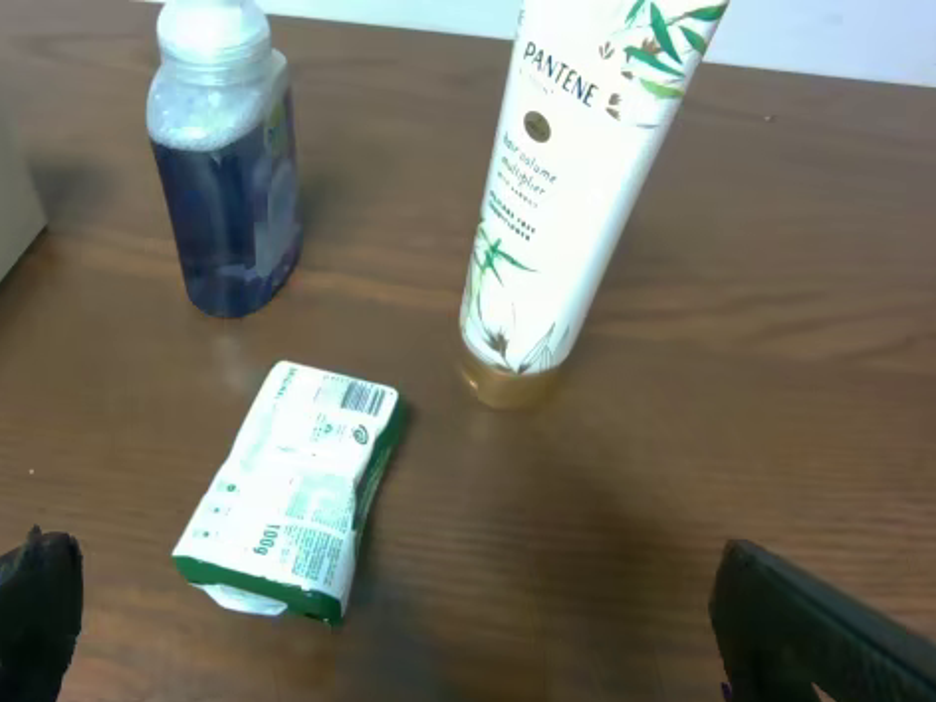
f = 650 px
1. After turning the picture upside down, would the white Pantene tube end up nearer the bottom edge than the green-white packet at [268, 544]?
yes
2. Do you disagree or agree: the gripper isn't to the right of the white Pantene tube in the wrist camera image.
agree
3. Rotate the picture 90 degrees anticlockwise: which edge, top or bottom, is the green-white packet at [268, 544] now closer to?
bottom
4. From the wrist camera's view, which side of the white Pantene tube faces away from the gripper: left or right?
right
